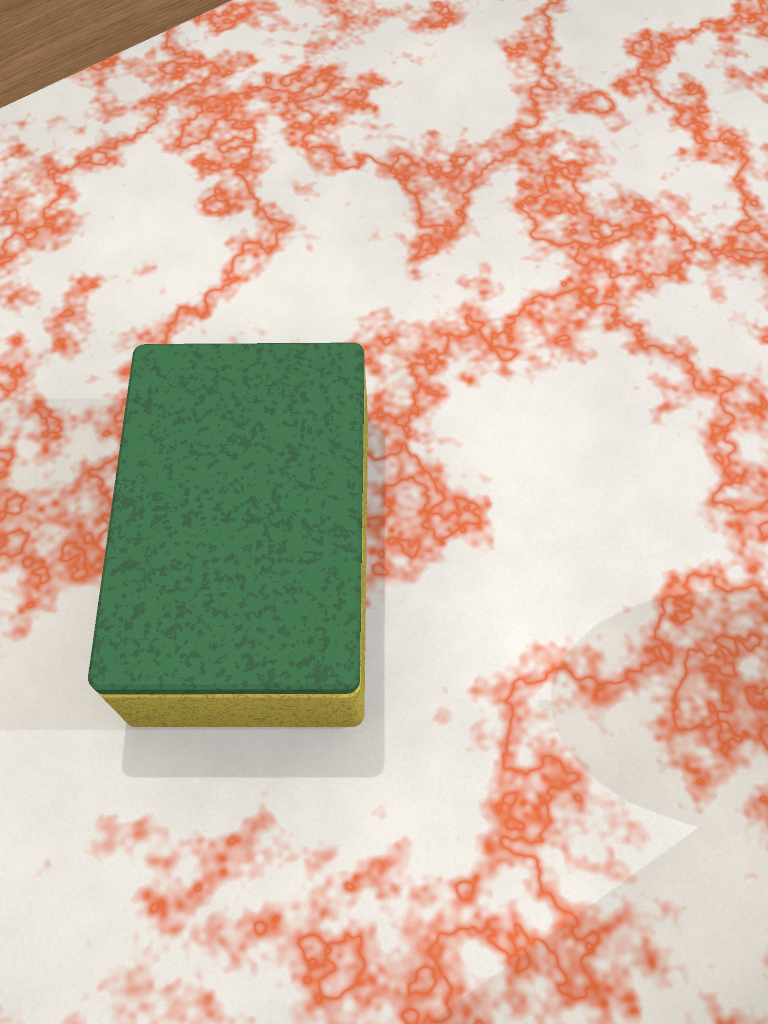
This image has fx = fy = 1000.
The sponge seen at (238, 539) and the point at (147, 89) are 221 millimetres apart.
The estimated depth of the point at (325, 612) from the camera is 249 millimetres.
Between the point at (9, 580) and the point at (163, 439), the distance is 70 millimetres.
